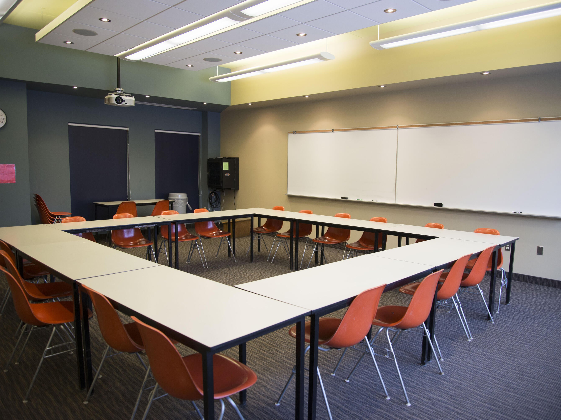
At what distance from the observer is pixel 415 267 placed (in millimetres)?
3039

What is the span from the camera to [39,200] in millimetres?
7055

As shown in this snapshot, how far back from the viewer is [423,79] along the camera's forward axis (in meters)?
5.56

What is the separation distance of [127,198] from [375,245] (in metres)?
5.94

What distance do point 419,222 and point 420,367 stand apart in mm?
3630

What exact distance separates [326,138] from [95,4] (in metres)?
4.43

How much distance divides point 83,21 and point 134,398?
4.21 meters

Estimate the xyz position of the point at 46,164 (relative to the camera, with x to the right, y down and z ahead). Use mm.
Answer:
(-4409, -859, 7609)

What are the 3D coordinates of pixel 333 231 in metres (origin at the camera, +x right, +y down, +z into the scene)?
(0.82, 0.34, 6.16)

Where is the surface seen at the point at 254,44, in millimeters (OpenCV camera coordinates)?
(-343, -2211, 5304)

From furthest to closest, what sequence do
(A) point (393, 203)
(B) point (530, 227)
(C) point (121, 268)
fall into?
(A) point (393, 203), (B) point (530, 227), (C) point (121, 268)

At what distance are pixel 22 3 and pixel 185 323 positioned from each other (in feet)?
18.5

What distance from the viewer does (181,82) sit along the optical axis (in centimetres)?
788

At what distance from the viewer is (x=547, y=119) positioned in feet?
16.3

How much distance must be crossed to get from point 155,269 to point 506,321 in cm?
343

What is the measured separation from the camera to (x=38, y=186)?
24.7ft

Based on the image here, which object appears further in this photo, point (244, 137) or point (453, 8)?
point (244, 137)

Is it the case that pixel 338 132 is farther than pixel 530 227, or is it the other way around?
pixel 338 132

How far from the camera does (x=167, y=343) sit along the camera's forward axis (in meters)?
1.67

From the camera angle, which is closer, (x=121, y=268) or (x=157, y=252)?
(x=121, y=268)

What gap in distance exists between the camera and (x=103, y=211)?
27.6 ft

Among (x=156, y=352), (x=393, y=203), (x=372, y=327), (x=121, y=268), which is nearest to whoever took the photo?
(x=156, y=352)

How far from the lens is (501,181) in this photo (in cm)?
542
